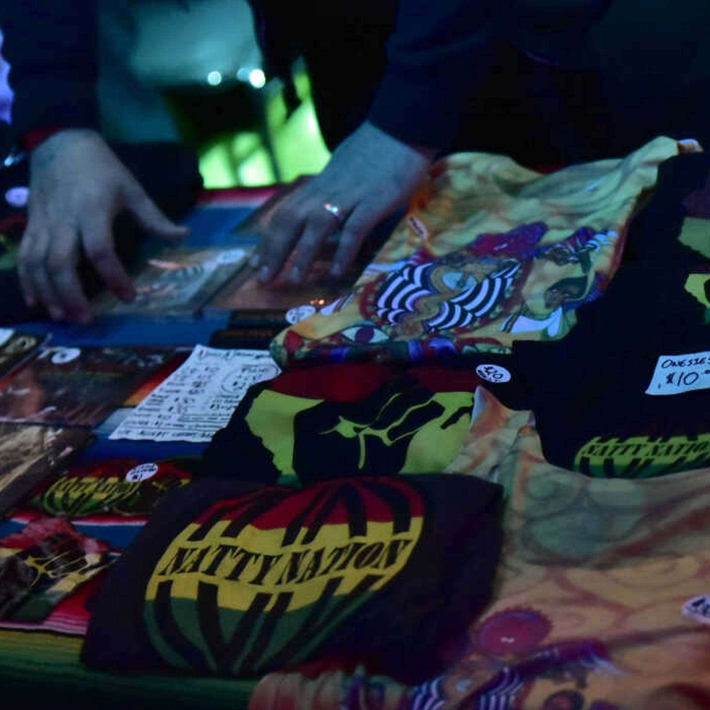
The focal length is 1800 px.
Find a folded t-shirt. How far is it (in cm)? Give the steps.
Location: (300, 576)
Edge pixels: (95, 608), (498, 546)
Span in pixels = sqrt((498 - 95)^2 + (608 - 546)^2) = 408 px
Physical span: about 30.3 cm
Distance from the camera = focal length * physical span / span in pixels = 1800 * 30.3 / 408 = 133.7 cm
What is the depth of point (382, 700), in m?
1.23
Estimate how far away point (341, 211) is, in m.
1.79
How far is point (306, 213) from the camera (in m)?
1.79
